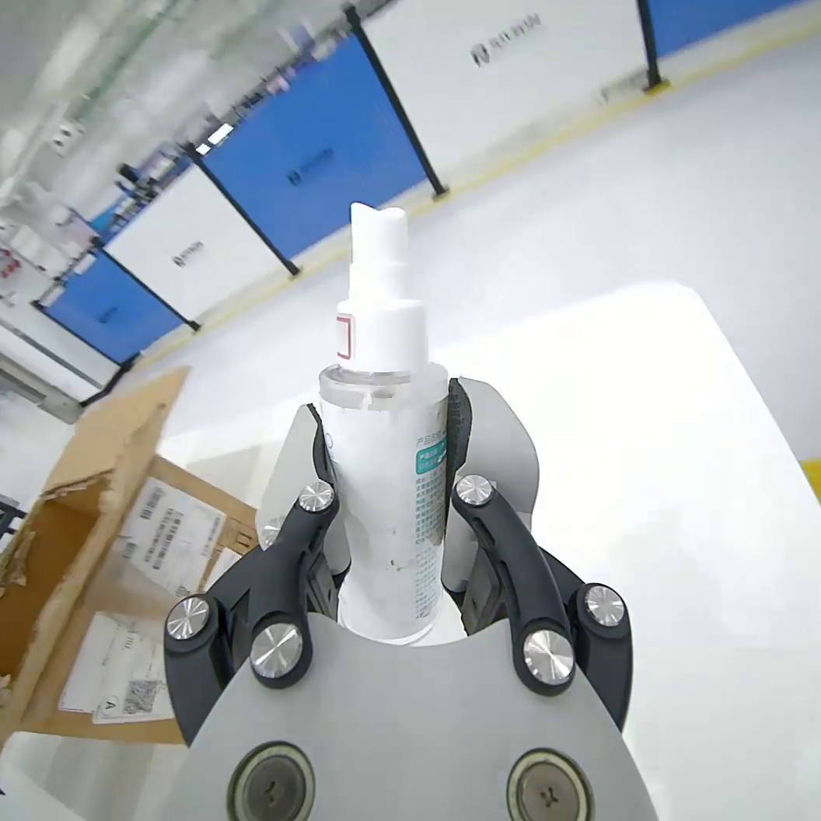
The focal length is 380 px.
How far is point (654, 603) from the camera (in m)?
0.234
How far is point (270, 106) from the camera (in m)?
2.371
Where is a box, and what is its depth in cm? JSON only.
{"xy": [48, 623], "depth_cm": 27.4}
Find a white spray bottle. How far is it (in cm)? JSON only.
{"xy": [383, 406], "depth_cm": 9.3}
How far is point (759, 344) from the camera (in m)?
0.964
